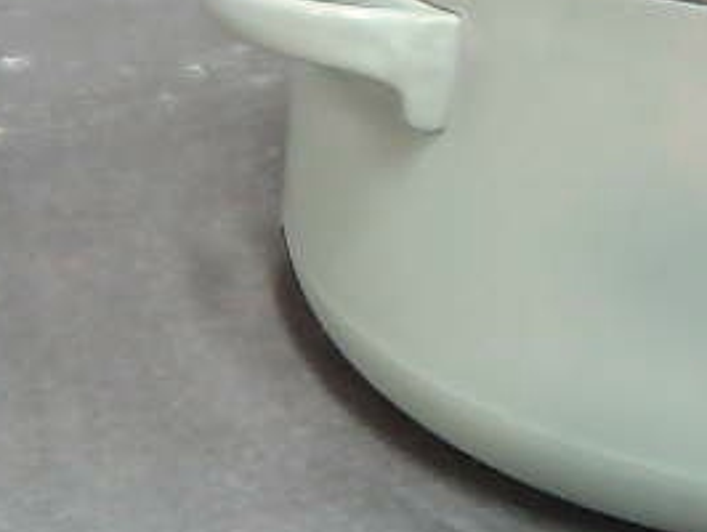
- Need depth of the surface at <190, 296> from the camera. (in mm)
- 375 millimeters
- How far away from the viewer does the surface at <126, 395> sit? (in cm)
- 33.0 centimeters
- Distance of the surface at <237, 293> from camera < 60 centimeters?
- yes
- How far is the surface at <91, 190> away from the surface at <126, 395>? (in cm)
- 12.5 centimeters
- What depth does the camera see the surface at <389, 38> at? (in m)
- 0.240 meters
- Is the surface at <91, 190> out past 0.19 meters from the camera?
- yes
